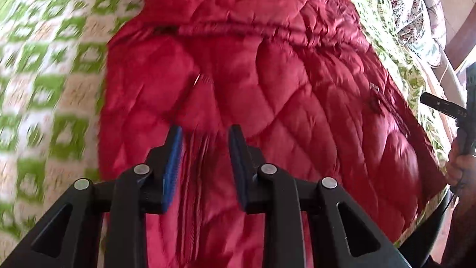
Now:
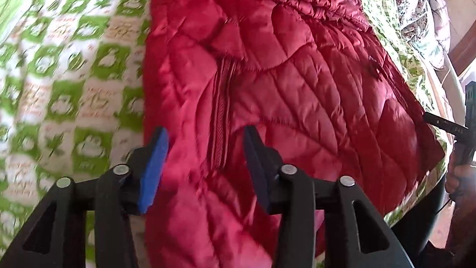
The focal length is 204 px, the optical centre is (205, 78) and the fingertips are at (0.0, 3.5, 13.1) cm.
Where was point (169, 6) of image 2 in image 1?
[126, 64]
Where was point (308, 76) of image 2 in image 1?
[300, 135]
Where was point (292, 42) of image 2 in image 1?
[281, 91]
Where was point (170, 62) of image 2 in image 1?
[126, 153]
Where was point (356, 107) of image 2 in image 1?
[355, 157]
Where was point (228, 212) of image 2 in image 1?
out of view
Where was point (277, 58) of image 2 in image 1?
[261, 121]
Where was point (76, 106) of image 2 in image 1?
[42, 189]
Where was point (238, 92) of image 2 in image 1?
[212, 177]
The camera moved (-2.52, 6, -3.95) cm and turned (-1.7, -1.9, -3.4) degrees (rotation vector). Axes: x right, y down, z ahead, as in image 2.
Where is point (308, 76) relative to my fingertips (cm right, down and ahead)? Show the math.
Match in image 1: (300, 135)
Lens distortion: too large to triangulate
Depth by eye: about 22.1 cm
Right of the camera: about 12.3 cm
Down from the camera: about -0.2 cm
Offset = (right, down, depth) - fingertips = (12.3, -0.2, 22.1) - (0.0, 3.5, 13.1) = (12.3, -3.7, 9.0) cm
Between the fingers? no
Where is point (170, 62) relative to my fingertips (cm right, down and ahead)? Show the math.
Match in image 1: (126, 153)
Lens distortion: significant, but it mostly cancels in the depth
Without the rotation = (126, 153) rotated by (1.7, 1.9, 3.4) degrees = (130, 141)
Parallax in y = 141 - 62 = 79 px
Pixels from centre = 141 - 78 = 63 px
Depth = (focal length * move down - pixels from centre * move ahead) / parallax = (204 * 6 - 63 * (-3.95)) / 79 = (1224 - (-248.85)) / 79 = 1472.85 / 79 = 18.6 cm
Right of the camera = (x - centre x) * depth / focal length = (170 - 205) * 18.6 / 204 = -3.2 cm
Down from the camera = (y - centre y) * depth / focal length = (62 - 78) * 18.6 / 204 = -1.5 cm
Offset = (right, down, depth) - fingertips = (-3.2, -1.5, 18.6) - (0.0, 3.5, 13.1) = (-3.2, -5.0, 5.5) cm
Between the fingers? no
